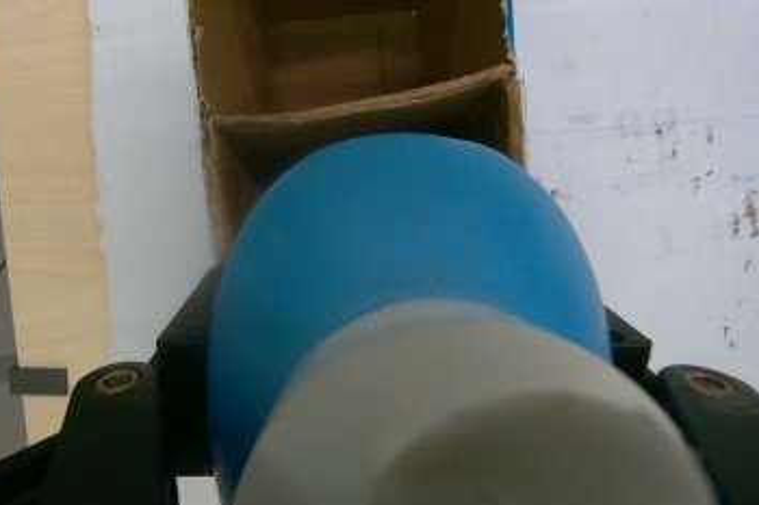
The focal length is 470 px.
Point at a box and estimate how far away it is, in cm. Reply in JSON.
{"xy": [322, 70], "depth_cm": 30.4}
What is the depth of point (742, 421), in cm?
7.1
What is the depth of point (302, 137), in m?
0.167
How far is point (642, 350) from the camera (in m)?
0.093
